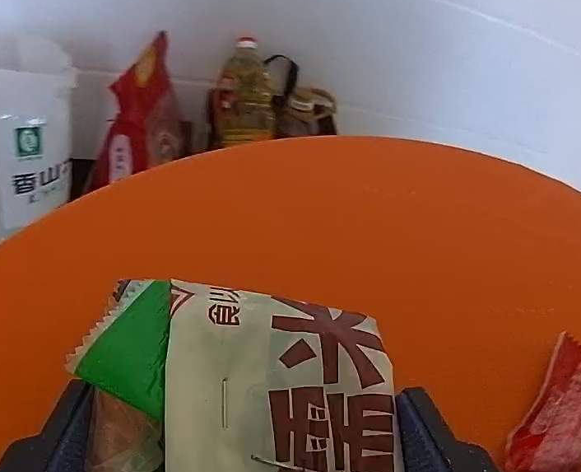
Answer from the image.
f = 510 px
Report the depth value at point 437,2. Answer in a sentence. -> Measured from the camera, point 437,2 is 67 centimetres away.
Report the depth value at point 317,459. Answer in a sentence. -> Measured from the camera, point 317,459 is 10 centimetres away.
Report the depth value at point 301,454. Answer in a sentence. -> Measured from the camera, point 301,454 is 10 centimetres away.
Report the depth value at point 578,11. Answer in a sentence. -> Measured from the camera, point 578,11 is 67 centimetres away.
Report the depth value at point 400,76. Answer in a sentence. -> Measured from the camera, point 400,76 is 76 centimetres away.
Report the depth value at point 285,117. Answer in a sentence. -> Measured from the camera, point 285,117 is 79 centimetres away.
